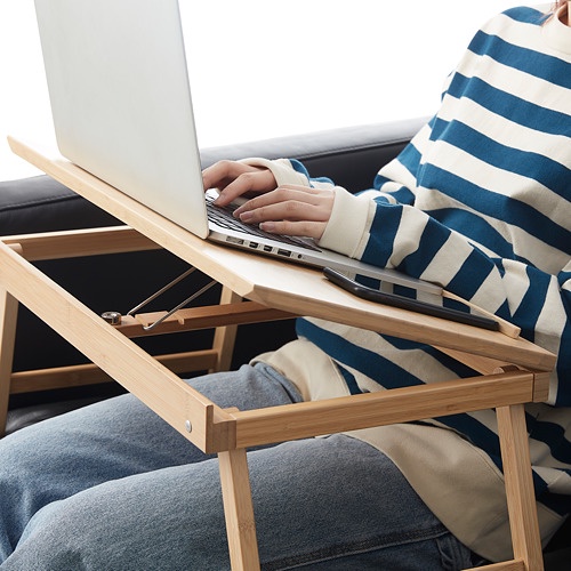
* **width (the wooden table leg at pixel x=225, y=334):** 0.03m
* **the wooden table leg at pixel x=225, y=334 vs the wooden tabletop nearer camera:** the wooden tabletop
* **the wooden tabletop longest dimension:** 0.51m
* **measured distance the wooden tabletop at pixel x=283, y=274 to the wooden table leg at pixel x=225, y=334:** 0.66m
